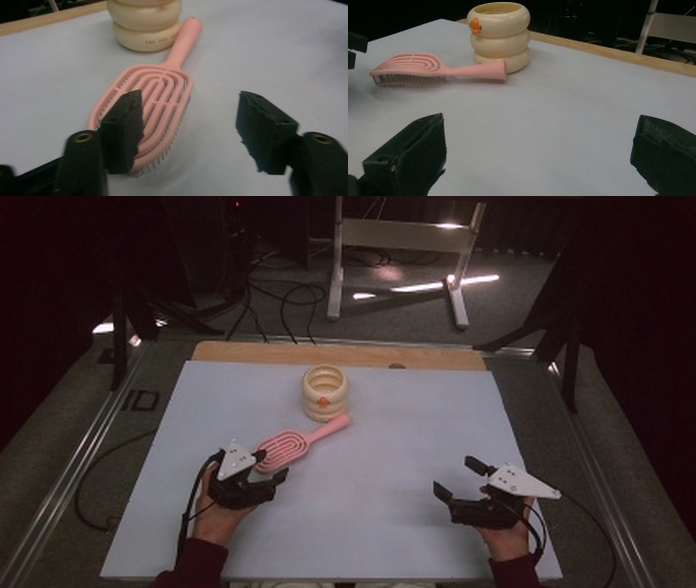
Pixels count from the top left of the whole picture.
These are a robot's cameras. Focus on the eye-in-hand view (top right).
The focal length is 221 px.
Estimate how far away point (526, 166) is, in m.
0.227
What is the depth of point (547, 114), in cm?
29.1
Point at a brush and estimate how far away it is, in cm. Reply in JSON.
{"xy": [418, 68], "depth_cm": 34.9}
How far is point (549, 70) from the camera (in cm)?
38.5
